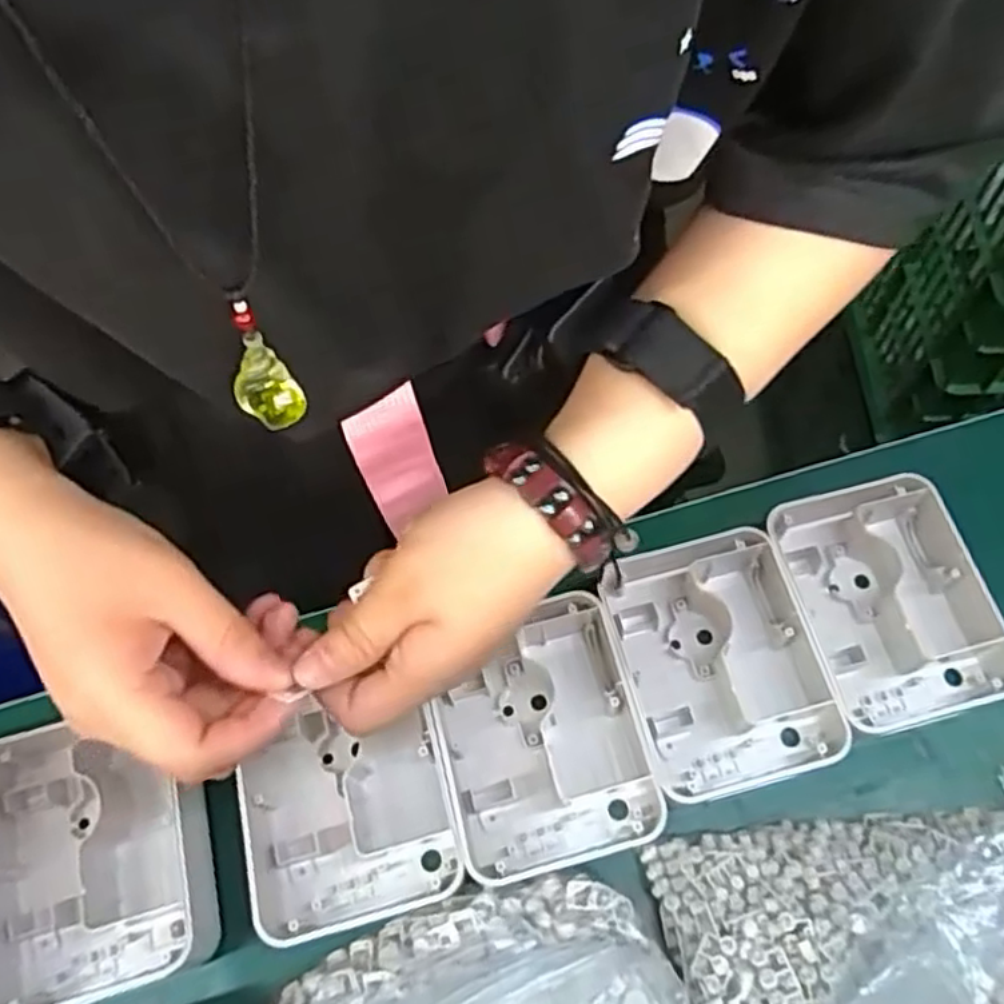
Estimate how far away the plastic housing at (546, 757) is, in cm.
42.7
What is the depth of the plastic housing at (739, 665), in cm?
44.2
